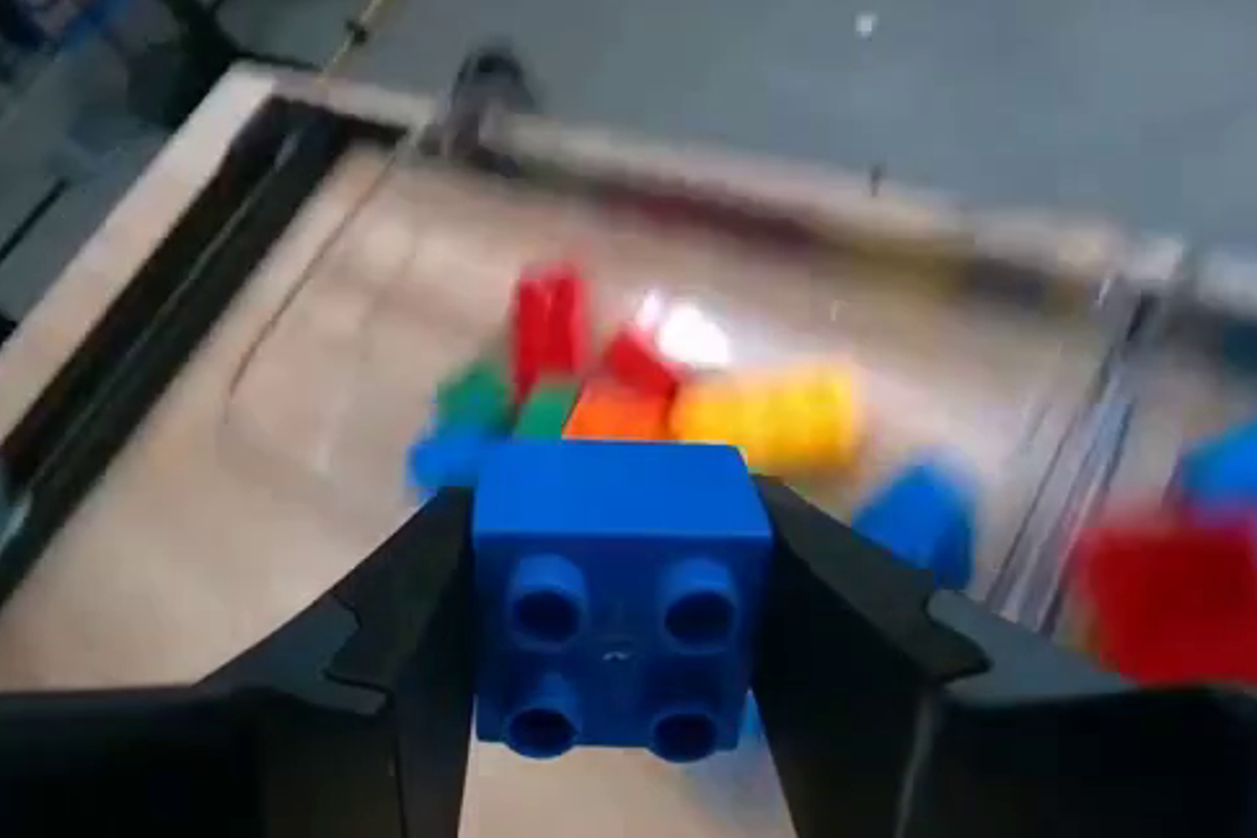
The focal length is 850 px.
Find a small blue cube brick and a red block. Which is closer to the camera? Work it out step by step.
Small blue cube brick: at (619, 526), depth ≈ 8.8 cm
Red block: at (632, 360), depth ≈ 32.7 cm
Comparison: 8.8 < 32.7
Closer to the camera: small blue cube brick
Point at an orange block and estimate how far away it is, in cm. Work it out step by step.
Pixel: (614, 415)
Endpoints: (576, 410), (666, 413)
Size in pixels = √((666 - 576)² + (413 - 410)²) = 90 px
Actual size ≈ 3.4 cm
Distance = focal length · actual size / size in pixels = 850 · 3.4 / 90 = 32.1 cm
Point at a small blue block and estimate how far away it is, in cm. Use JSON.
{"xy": [914, 515], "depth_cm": 22.9}
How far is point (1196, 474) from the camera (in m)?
0.21
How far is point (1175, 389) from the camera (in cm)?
27.9
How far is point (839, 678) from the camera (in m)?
0.07
